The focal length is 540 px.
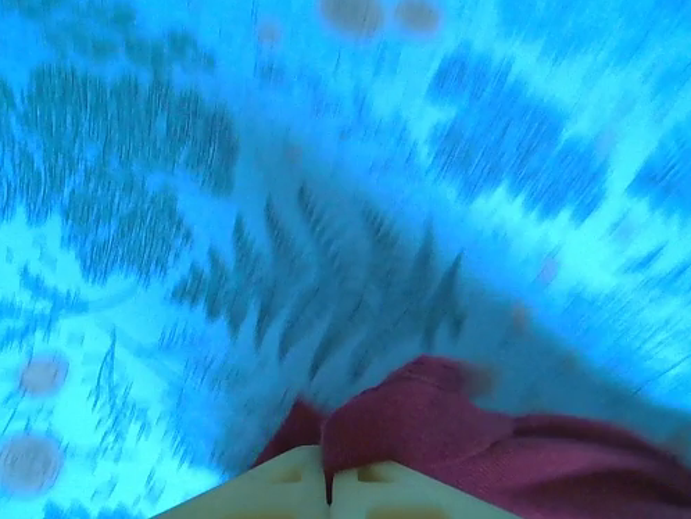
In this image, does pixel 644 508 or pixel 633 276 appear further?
pixel 633 276

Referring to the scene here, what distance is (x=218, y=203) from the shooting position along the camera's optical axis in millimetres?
271

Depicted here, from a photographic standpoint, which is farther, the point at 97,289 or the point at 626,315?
the point at 626,315

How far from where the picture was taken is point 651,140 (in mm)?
360

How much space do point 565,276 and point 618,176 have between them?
0.255ft

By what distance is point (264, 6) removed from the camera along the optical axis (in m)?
0.294

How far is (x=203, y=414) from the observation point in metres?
0.253

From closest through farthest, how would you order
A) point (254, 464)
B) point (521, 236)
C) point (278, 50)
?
1. point (254, 464)
2. point (278, 50)
3. point (521, 236)

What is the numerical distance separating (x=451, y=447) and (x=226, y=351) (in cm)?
12.2

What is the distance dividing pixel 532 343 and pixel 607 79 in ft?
0.592

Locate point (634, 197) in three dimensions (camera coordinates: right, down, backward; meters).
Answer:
(0.182, -0.039, -0.350)

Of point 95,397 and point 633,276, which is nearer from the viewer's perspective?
point 95,397

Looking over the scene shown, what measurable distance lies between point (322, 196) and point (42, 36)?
15.8 cm

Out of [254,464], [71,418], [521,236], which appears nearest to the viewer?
[71,418]

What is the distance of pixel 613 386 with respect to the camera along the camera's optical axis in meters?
0.325

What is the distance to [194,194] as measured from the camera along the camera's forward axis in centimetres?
26.8

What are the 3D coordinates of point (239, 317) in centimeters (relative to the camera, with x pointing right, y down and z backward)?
(-5.3, 2.9, -26.6)

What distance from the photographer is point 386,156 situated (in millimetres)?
302

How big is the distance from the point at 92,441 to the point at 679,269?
355mm

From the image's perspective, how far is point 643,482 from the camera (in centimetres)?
30.6

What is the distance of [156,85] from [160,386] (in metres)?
0.150

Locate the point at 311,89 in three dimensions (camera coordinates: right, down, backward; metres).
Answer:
(-0.019, -0.092, -0.295)

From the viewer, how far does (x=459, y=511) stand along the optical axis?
6.9 cm
